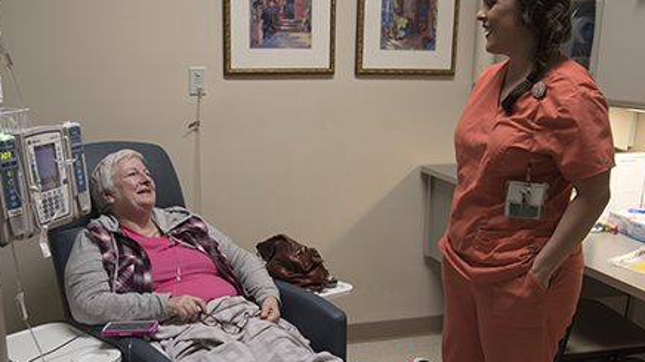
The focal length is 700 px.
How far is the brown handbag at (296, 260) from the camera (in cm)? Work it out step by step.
Edge pixels: (256, 245), (336, 282)
Physical size: about 32.1 cm
Size in pixels = sqrt((336 - 256)^2 + (282 - 245)^2) = 88 px
Depth = focal length * physical size / size in pixels = 700 * 32.1 / 88 = 255.3 cm
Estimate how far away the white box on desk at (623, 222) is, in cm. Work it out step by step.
Edge pixels: (609, 213), (628, 223)
Physical size: about 8.1 cm
Size in pixels = sqrt((628 - 609)^2 + (223 - 213)^2) = 21 px
Depth = focal length * physical size / size in pixels = 700 * 8.1 / 21 = 270.0 cm
